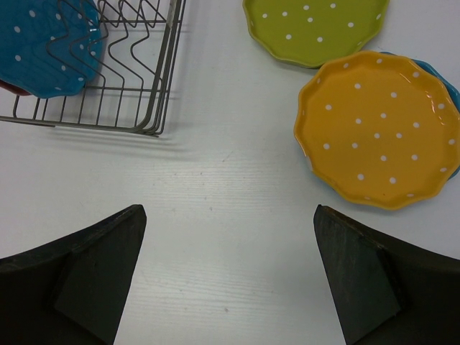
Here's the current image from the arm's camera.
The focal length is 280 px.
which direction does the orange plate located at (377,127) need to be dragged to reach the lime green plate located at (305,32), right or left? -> left
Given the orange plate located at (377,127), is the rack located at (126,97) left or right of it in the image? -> left
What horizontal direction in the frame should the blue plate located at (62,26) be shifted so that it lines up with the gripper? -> right
